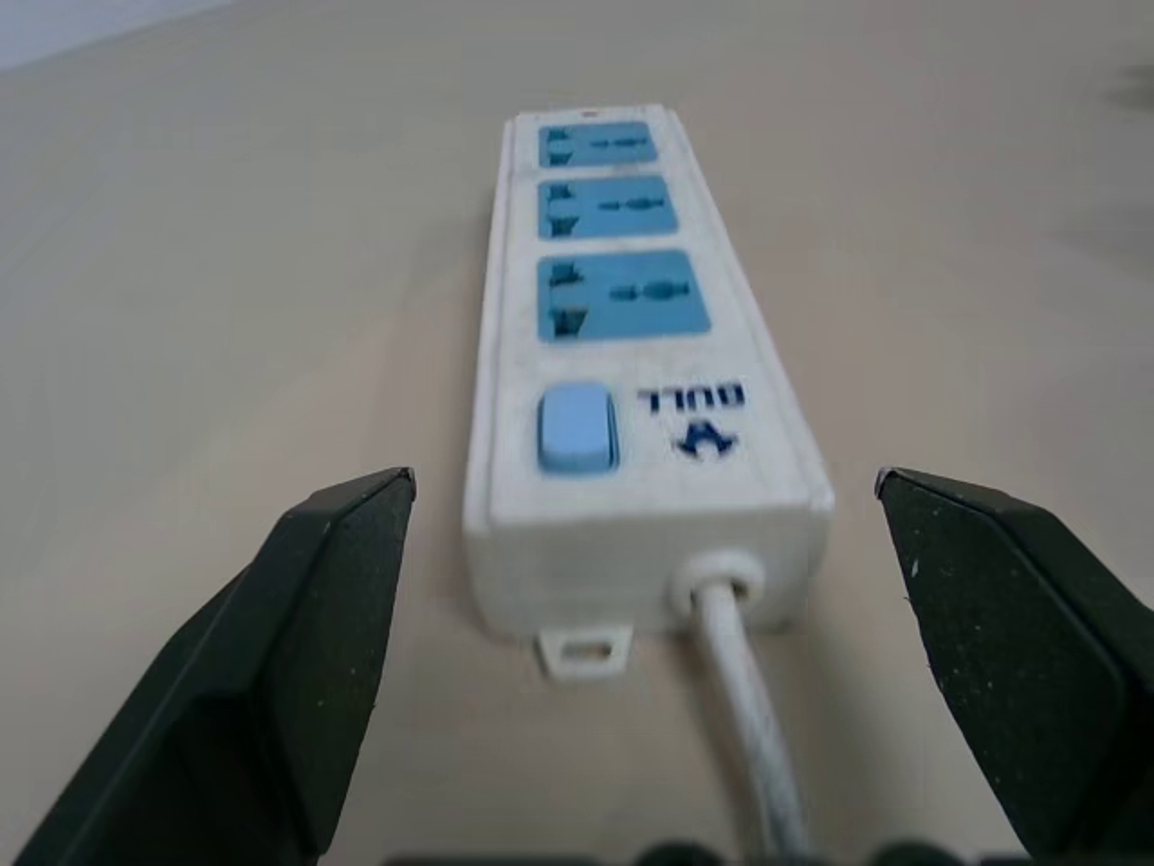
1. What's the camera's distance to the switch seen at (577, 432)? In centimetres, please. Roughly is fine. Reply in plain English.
Looking through the camera, the switch seen at (577, 432) is about 11 cm away.
